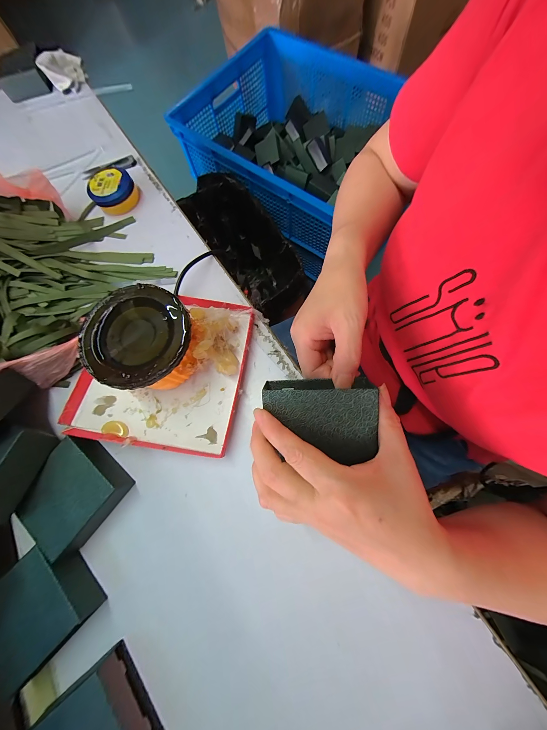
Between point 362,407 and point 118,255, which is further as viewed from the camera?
point 118,255

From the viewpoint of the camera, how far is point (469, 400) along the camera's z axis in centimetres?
20.0

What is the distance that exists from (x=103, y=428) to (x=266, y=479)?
0.772ft

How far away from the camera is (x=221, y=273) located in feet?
1.183

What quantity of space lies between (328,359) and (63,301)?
40.2 cm

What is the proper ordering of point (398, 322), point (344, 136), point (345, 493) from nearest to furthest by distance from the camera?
point (345, 493) < point (398, 322) < point (344, 136)

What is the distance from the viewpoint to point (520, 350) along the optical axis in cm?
16.0

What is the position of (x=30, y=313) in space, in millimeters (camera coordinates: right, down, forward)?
(-355, -74, 349)

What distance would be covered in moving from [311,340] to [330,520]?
0.138 metres

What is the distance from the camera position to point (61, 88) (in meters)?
0.497

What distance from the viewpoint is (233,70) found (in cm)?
86.4

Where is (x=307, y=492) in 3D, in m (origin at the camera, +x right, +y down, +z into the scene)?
(0.024, 0.090, 0.169)

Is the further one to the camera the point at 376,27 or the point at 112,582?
the point at 376,27

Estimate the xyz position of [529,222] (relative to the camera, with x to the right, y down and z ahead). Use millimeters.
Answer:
(157, -87, 147)

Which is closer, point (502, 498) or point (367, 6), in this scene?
point (502, 498)

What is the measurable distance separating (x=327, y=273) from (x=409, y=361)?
0.132 m

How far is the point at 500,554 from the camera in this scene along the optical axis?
0.591 ft

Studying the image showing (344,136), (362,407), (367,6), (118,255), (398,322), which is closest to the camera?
(362,407)

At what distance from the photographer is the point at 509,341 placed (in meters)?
0.164

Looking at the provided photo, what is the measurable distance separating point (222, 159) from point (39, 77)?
430 mm

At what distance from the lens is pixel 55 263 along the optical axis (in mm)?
373

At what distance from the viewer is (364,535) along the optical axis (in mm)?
160

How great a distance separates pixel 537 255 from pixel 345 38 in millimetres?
1815
